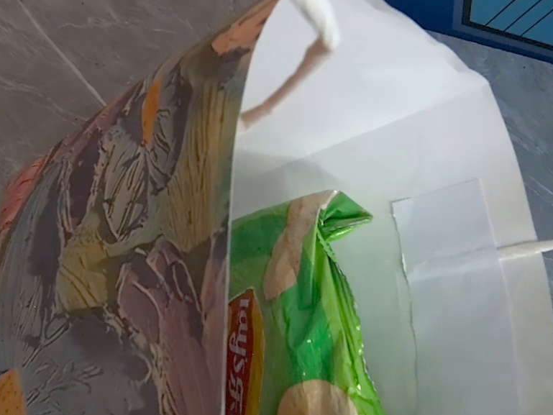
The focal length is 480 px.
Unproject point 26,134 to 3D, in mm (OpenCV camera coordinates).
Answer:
(-203, -55, 367)

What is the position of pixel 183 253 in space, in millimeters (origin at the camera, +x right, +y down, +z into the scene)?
(-20, 9, 101)

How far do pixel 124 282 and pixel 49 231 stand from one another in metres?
0.05

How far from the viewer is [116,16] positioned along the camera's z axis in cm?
44.9

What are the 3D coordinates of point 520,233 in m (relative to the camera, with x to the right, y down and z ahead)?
(0.101, 0.010, 0.218)

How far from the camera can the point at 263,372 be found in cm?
19.6

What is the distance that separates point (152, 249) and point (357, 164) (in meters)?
0.14

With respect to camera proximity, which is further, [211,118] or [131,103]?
[131,103]

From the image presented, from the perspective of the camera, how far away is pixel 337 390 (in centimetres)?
18.8

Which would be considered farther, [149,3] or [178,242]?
[149,3]

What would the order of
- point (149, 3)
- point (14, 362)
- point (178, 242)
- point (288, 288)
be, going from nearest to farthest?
point (178, 242) < point (14, 362) < point (288, 288) < point (149, 3)

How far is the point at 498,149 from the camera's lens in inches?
8.60

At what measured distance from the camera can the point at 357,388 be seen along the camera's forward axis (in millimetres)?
192

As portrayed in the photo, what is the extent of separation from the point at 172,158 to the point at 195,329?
39 millimetres

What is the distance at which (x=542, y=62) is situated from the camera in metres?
0.80

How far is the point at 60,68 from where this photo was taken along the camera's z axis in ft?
1.32

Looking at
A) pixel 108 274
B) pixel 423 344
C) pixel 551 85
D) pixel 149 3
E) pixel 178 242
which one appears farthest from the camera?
pixel 551 85

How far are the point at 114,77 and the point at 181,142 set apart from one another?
0.35m

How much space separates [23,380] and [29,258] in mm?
38

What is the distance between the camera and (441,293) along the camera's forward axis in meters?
0.23

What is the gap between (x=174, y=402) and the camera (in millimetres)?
98

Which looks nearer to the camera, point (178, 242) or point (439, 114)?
point (178, 242)

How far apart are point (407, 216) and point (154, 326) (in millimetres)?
156
